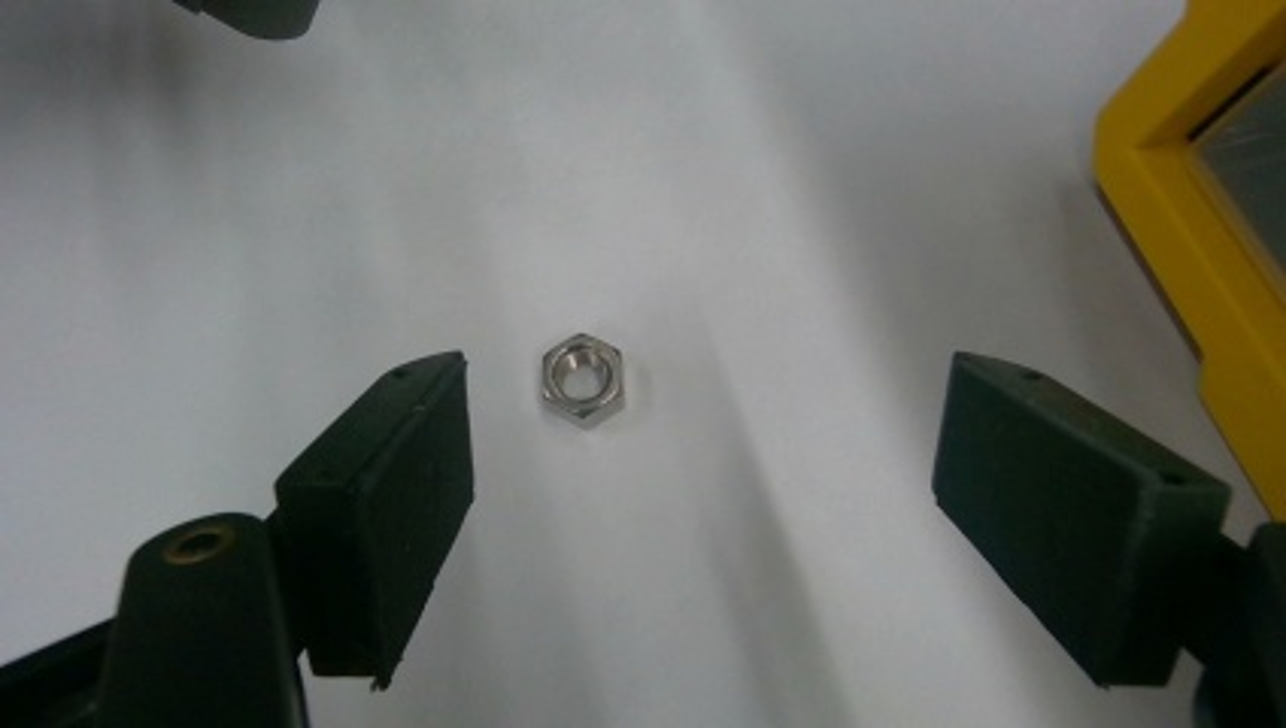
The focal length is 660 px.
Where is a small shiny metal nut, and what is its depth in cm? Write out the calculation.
Position in the image: (583, 368)
Edges: (583, 335), (583, 426)
Size in pixels = 426 - 335 = 91 px
Real size ≈ 2.3 cm
Distance = focal length · real size / size in pixels = 660 · 2.3 / 91 = 16.7 cm
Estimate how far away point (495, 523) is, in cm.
16.7
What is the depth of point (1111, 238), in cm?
19.0
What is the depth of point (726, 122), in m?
0.208
